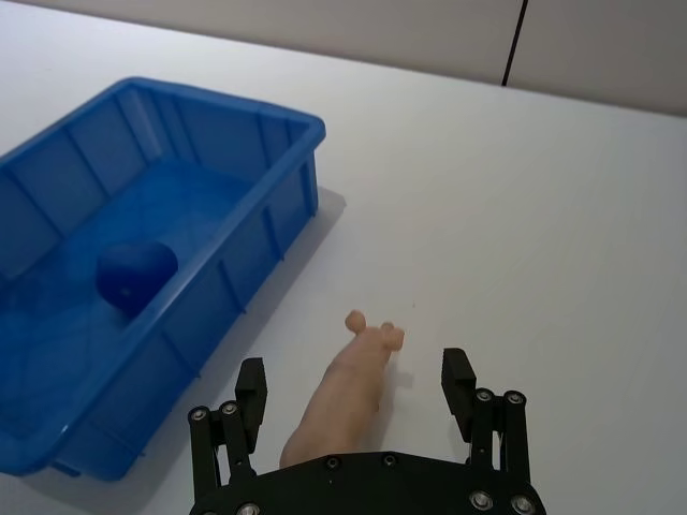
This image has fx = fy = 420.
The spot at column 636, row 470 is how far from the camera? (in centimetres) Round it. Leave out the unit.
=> 20
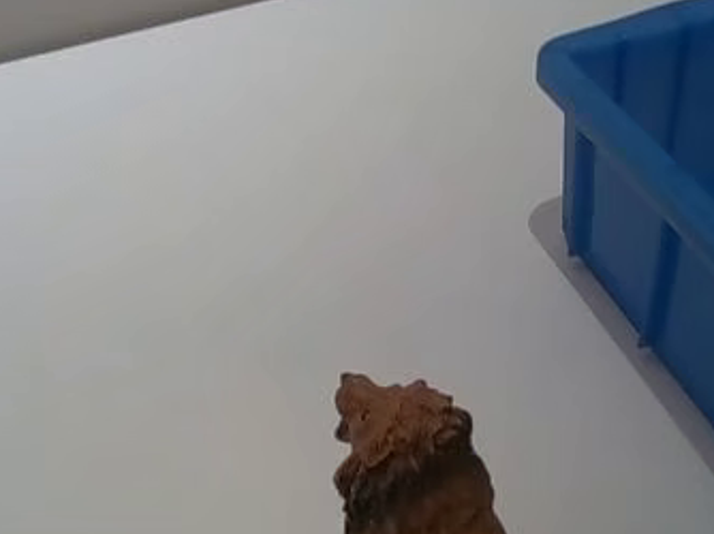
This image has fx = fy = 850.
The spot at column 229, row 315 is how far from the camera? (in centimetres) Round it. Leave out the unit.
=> 27
